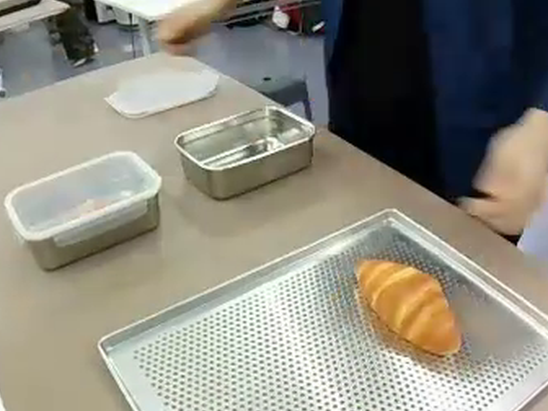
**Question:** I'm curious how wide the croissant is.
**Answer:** Width-wise, the croissant comes in at 7 cm.

